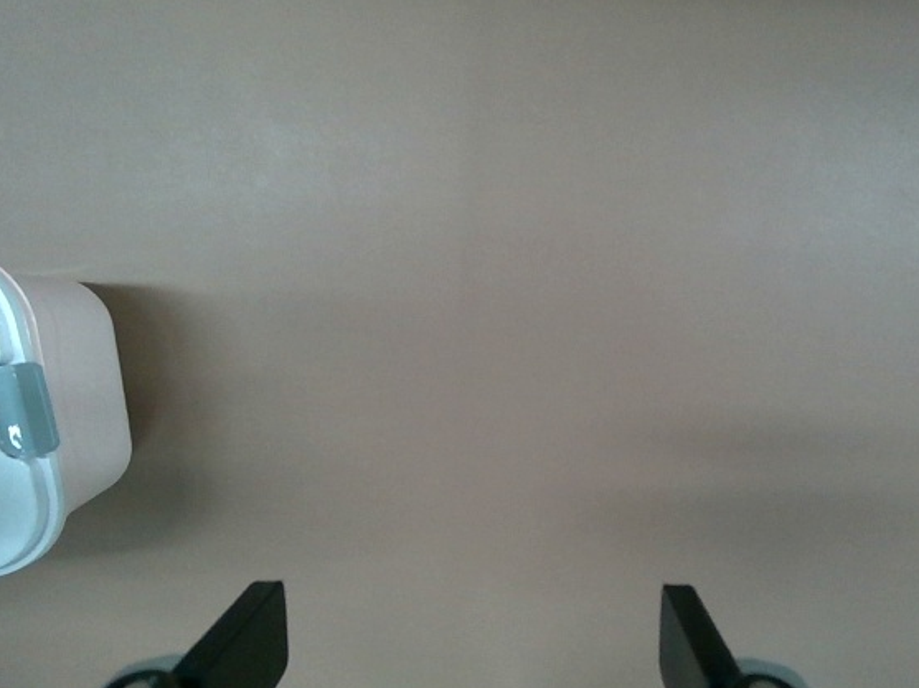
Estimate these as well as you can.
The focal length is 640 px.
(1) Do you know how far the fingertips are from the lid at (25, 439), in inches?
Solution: 16.7
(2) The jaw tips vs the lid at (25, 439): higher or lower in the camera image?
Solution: lower
